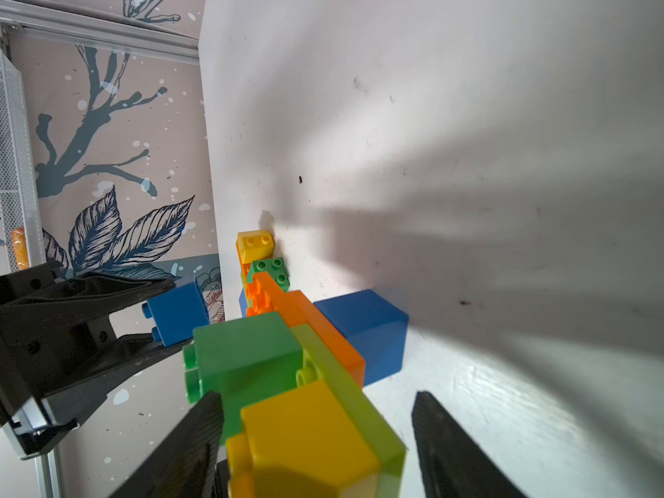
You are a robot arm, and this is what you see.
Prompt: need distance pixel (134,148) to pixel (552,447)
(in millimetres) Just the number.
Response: 775

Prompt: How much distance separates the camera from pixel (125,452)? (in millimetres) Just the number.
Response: 622

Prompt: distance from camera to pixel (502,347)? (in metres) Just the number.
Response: 0.105

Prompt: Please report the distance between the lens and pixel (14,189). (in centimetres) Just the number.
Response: 47.4

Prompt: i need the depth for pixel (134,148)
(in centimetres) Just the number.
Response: 60.1

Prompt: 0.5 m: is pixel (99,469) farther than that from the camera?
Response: Yes

